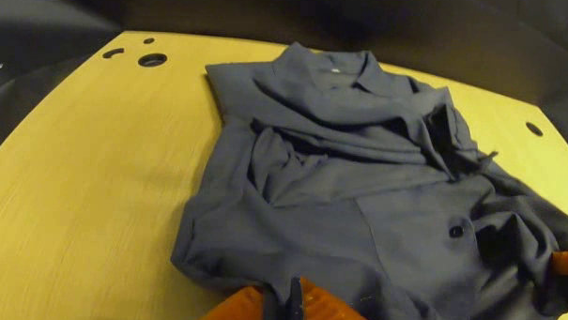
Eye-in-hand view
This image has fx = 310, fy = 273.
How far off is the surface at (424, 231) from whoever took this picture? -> I'd estimate 28.4 cm.
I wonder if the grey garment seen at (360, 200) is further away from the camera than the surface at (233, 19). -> No.
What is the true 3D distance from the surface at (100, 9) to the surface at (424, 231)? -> 69.2 cm or so.
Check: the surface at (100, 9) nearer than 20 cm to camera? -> No.
